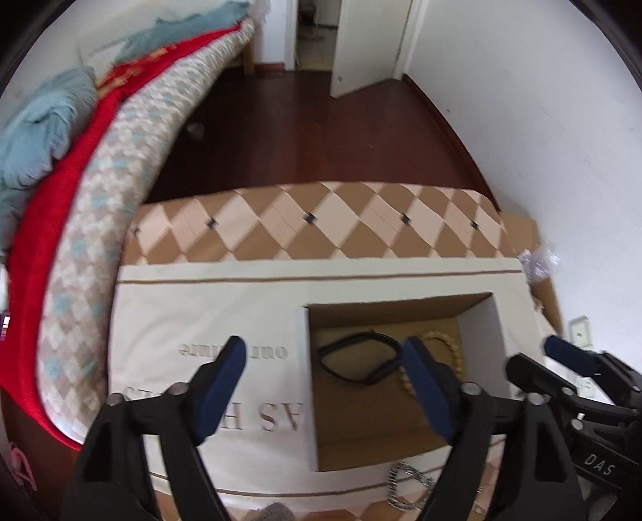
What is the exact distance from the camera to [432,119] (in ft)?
4.136

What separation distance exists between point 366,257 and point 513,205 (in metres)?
0.931

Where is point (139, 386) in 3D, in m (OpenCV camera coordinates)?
(-0.198, 0.124, 0.189)

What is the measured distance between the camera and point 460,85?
2.988 feet

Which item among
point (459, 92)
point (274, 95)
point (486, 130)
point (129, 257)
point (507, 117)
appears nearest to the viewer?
point (129, 257)

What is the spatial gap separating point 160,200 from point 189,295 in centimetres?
87.1

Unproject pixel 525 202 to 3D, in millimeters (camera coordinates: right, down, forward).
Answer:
(800, -274, 703)

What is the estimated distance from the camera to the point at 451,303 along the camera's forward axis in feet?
0.661

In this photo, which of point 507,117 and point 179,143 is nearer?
point 507,117

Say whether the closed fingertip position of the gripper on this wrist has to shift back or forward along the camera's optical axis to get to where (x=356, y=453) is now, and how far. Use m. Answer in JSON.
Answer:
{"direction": "forward", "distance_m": 0.025}

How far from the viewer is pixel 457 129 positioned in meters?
1.060

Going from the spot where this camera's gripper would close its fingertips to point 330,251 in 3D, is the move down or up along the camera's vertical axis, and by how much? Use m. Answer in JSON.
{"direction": "up", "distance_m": 0.058}

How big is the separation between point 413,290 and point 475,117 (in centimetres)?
122.1

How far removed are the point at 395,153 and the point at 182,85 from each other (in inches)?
37.28

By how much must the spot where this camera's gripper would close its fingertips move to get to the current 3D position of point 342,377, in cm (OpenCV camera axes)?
(1.8, 6.3, 8.3)

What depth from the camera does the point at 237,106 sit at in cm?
114.9

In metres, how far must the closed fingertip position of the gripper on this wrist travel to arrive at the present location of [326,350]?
0.090

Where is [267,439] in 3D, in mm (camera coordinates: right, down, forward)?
(-52, 157, 188)

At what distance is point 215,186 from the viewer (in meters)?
0.883

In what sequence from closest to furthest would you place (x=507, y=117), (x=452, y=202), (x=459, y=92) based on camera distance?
(x=452, y=202), (x=507, y=117), (x=459, y=92)

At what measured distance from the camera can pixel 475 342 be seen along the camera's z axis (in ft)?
0.699

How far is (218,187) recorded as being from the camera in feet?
2.889

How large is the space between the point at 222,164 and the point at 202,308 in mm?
919

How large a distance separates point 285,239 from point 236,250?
2.21 inches

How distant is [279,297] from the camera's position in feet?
0.810

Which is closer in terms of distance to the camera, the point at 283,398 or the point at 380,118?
the point at 283,398

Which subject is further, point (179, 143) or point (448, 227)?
point (179, 143)
